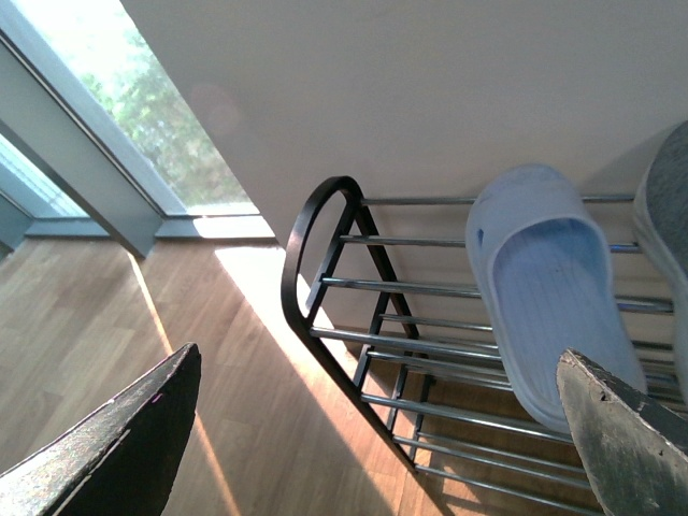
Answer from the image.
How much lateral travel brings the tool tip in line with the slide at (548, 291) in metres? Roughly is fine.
Right 0.14 m.
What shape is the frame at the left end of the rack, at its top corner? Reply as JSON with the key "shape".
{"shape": "rounded"}
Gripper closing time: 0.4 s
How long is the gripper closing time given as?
The gripper closing time is given as 0.4 s.
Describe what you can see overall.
A dark metal rack with thin horizontal bars stands against a plain wall on a wood-look floor, holding a pale blue slipper and part of a grey one. Sunlight falls across the floor near tall windows on the left, with greenery outside. Two dark gripper fingers reach in from the lower corners.
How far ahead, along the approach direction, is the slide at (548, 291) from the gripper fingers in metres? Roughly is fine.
0.19 m.
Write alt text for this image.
A gripper faces a metal shoe rack holding slippers in a sunlit room.
